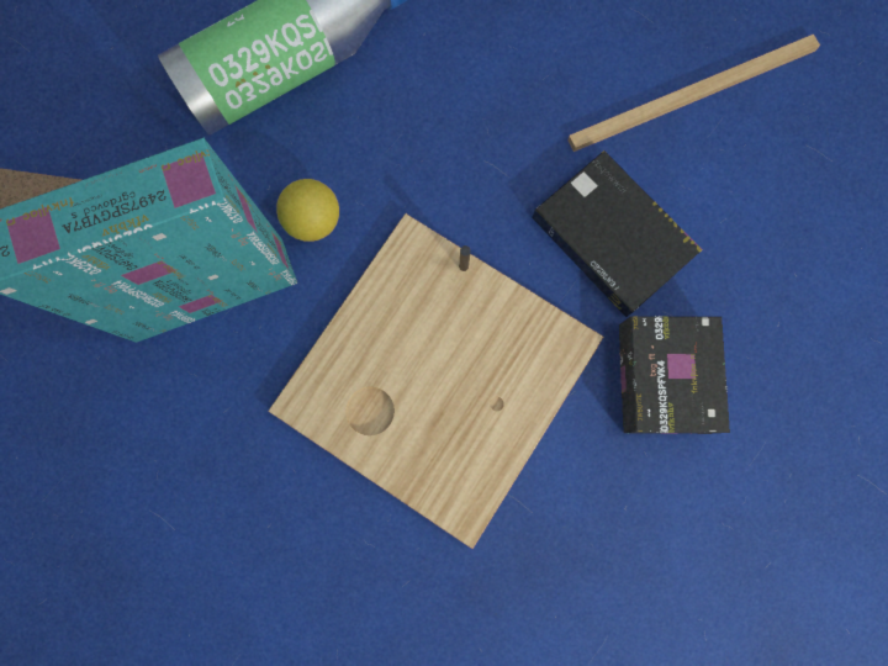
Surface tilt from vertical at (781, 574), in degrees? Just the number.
90
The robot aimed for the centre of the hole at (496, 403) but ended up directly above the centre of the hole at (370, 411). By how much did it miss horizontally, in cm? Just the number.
8
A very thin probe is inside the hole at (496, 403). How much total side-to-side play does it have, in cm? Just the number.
1
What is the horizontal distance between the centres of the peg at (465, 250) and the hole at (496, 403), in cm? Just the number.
9
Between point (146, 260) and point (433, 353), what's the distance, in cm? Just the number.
18
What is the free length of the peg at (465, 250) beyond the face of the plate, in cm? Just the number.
4
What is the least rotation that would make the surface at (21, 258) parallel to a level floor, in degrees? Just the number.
0
